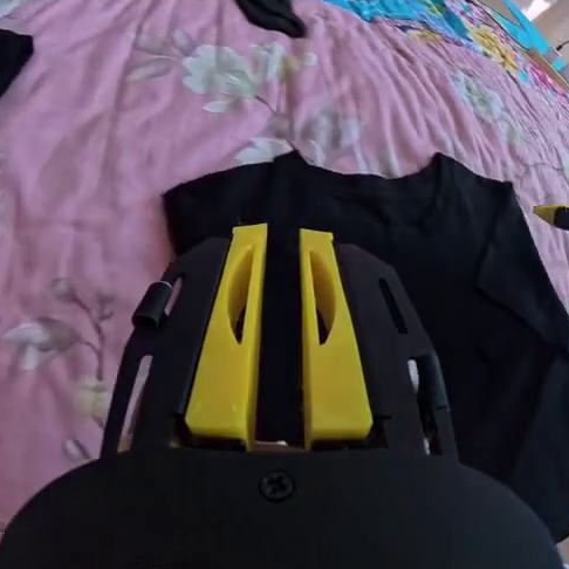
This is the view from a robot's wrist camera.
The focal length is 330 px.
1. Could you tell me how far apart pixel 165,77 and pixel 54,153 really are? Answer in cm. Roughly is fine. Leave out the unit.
14
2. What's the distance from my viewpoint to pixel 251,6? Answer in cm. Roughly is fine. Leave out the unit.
35
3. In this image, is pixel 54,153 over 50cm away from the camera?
no
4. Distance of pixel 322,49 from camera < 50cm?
yes
